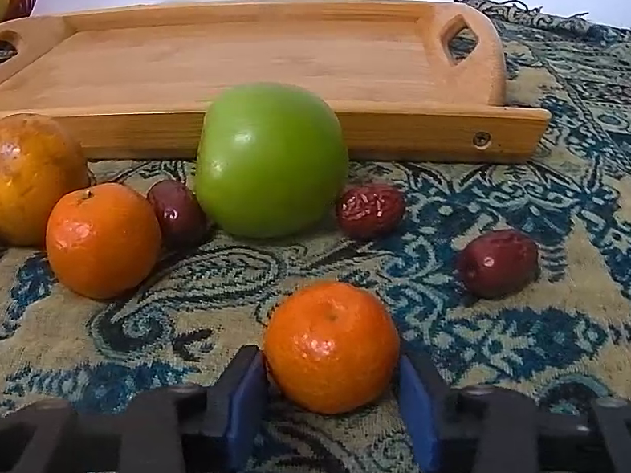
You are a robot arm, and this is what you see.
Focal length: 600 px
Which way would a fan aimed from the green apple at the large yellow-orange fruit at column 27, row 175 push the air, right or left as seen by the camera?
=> Left
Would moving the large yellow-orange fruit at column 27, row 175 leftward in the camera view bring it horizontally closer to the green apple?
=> No
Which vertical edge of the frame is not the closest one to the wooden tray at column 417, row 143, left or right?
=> Left
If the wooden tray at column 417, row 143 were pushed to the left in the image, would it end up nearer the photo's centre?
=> Yes
